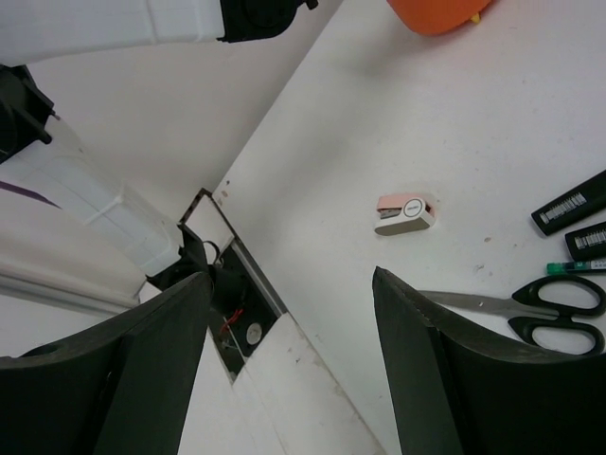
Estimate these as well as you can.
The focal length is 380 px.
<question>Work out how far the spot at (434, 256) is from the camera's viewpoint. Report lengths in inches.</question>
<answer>14.7 inches.</answer>
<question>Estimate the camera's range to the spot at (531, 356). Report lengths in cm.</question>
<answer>6.2 centimeters.</answer>
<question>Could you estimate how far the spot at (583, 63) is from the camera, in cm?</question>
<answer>34.1 centimeters.</answer>
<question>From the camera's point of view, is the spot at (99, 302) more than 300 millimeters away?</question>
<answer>Yes.</answer>
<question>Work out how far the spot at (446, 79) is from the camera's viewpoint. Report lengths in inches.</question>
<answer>17.8 inches.</answer>
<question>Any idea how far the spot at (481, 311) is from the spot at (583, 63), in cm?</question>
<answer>24.7 centimeters.</answer>
